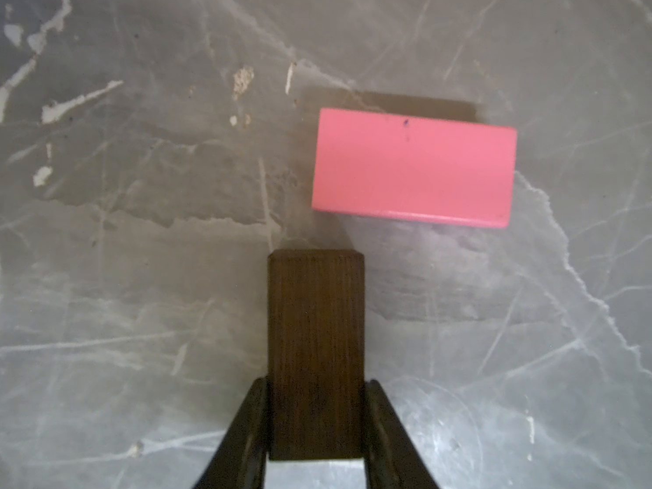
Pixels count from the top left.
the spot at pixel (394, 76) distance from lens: 10 centimetres
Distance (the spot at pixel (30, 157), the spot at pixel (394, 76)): 13 centimetres
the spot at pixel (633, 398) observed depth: 11 centimetres
